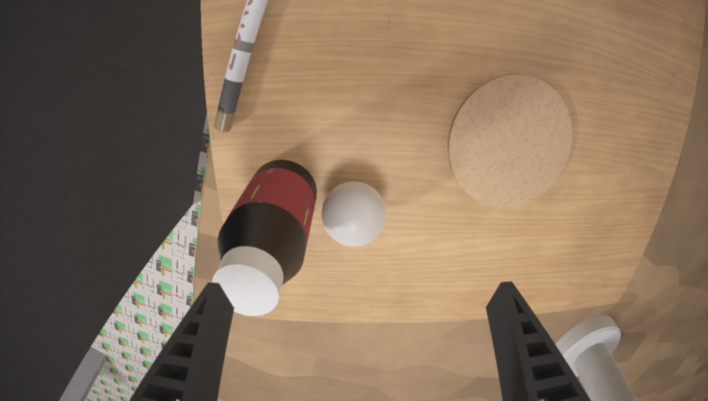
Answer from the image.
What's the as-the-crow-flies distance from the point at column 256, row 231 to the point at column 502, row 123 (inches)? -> 6
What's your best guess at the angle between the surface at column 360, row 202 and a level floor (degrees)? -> 50
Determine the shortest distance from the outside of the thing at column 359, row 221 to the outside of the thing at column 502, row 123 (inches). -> 2
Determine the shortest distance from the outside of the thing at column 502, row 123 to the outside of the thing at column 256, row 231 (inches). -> 3
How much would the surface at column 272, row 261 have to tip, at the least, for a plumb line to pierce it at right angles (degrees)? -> 89
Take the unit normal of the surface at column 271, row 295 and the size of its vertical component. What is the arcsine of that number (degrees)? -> 90
